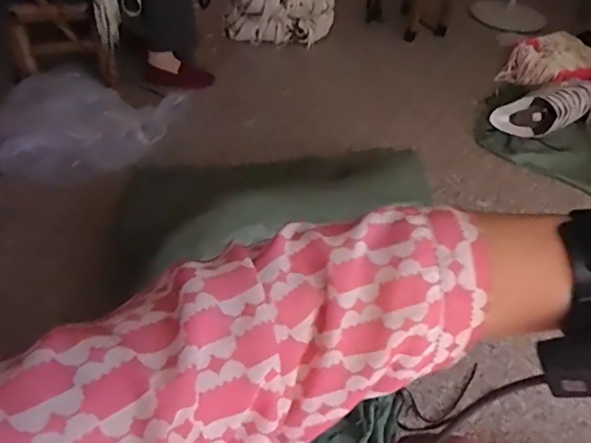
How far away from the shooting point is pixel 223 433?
23.2 cm

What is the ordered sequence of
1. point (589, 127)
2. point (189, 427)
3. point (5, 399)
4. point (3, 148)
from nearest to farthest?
point (5, 399)
point (189, 427)
point (3, 148)
point (589, 127)

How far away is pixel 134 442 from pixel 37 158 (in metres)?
1.424

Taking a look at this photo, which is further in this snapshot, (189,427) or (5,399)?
(189,427)

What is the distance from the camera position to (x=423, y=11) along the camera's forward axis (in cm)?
216.6

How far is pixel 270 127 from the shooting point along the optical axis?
163.7 centimetres

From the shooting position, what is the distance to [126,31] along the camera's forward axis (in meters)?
1.500

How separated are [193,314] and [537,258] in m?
0.172

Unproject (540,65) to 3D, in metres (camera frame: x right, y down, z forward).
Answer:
(0.914, -0.581, 1.943)

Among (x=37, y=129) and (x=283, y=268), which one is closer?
(x=283, y=268)

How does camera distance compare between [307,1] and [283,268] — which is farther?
[307,1]

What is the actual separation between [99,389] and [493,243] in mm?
194

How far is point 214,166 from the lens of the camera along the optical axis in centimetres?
158.5

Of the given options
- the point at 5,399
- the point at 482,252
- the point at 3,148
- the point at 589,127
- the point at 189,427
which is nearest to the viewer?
the point at 5,399

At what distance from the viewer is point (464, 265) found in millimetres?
268

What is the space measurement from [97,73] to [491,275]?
153.6 cm

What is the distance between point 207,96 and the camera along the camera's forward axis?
6.226 ft

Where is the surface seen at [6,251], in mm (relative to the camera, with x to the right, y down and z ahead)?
(-758, 77, 1434)

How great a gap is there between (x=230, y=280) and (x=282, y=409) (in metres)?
0.066

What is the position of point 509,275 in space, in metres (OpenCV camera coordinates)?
(0.109, 0.028, 0.267)

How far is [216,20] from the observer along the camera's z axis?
1.775 metres

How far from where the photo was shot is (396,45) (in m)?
2.116

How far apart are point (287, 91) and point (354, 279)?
1.725 metres
